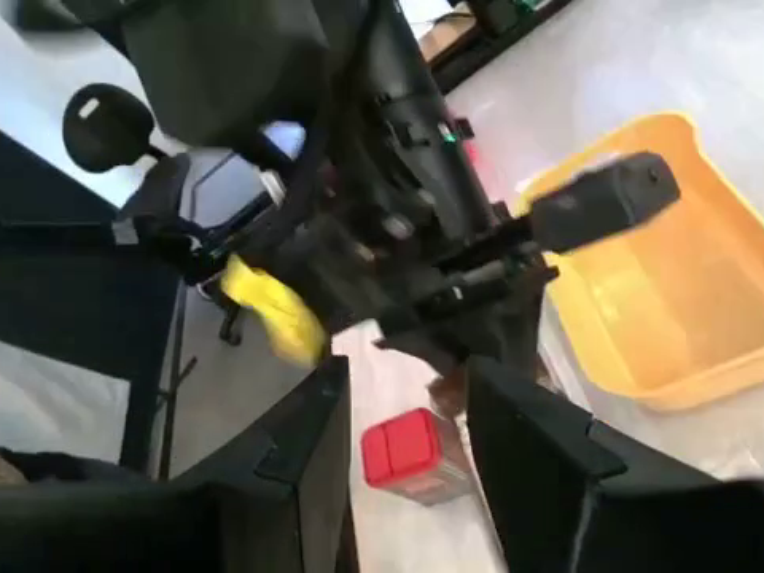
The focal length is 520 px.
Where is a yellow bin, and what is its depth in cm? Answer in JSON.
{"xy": [696, 307], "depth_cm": 37.8}
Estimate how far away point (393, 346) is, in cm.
23.2
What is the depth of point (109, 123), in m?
2.036
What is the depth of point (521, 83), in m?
0.624
